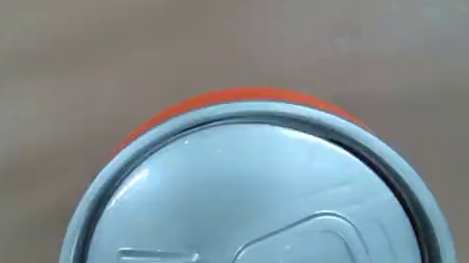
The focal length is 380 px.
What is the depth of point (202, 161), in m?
0.15
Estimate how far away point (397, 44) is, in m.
0.34
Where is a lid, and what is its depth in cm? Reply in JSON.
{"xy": [262, 204], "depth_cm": 15.1}
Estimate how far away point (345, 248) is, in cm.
15.3
